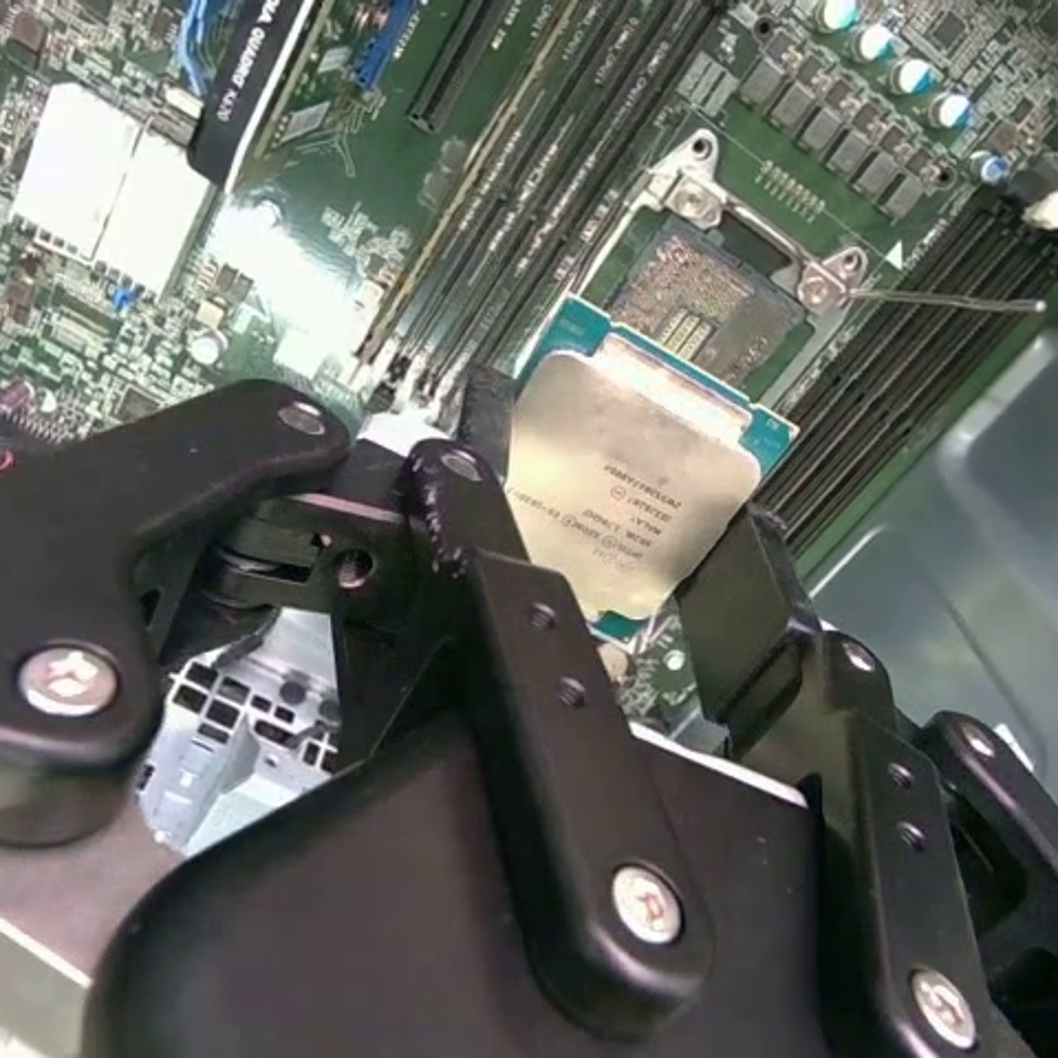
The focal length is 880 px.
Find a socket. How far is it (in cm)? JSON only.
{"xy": [704, 285], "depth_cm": 25.8}
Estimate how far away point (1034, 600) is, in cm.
22.2
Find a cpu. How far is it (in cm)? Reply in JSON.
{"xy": [629, 503], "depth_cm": 14.6}
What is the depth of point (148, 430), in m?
0.090
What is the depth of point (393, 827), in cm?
6.6
